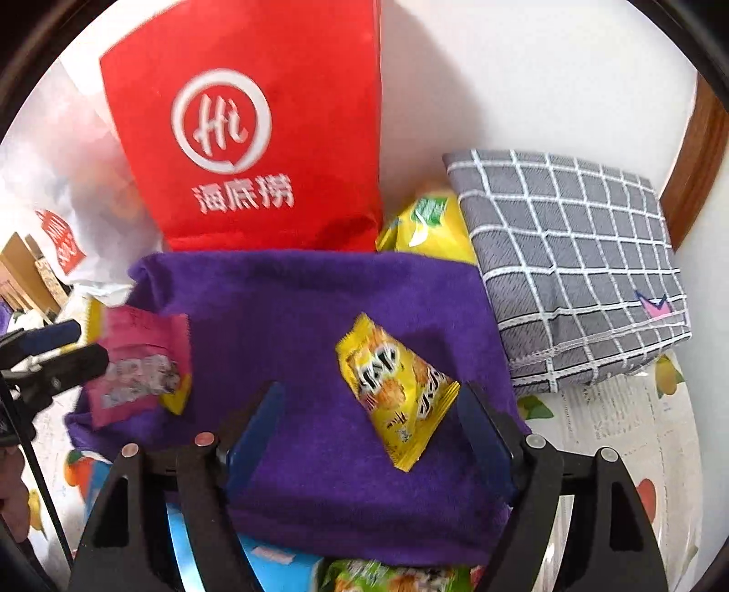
Q: When you look at this photo, can you tell me which of the two, the pink packet at pixel (137, 364) or the grey checked cloth at pixel (570, 264), is positioned farther away from the camera that took it?
A: The grey checked cloth
Q: How far does the camera sit from the yellow packet at pixel (397, 392)? No need to be exact.
A: Roughly 144mm
Q: Compute the depth of the spot at pixel (356, 506) in camera coordinates. No need to be exact.
A: Roughly 136mm
Q: Estimate the distance from the camera to the spot at pixel (421, 339). No need to be exact.
A: Roughly 207mm
Q: How far is it from the grey checked cloth at pixel (570, 264) over to the yellow packet at pixel (397, 392)? No need to be exact.
A: Roughly 194mm
Q: So how far is the pink packet at pixel (137, 364) from the spot at pixel (356, 506)? No need to be exact.
A: Roughly 167mm
Q: How far away from the viewer does the spot at pixel (417, 227) sit? No need to be exact.
A: Roughly 230mm
